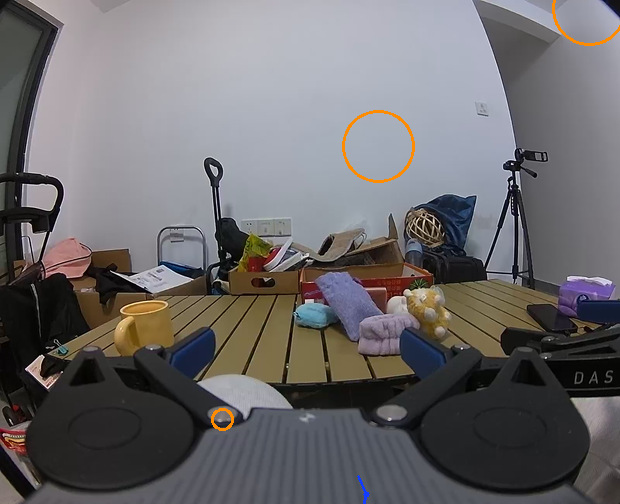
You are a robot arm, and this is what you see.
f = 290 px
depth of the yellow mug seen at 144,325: 1.4 feet
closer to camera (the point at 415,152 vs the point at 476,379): The point at 476,379
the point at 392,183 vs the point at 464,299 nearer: The point at 464,299
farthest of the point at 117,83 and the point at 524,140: The point at 524,140
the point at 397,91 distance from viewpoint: 4.5 feet
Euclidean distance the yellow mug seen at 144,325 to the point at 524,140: 10.8 feet
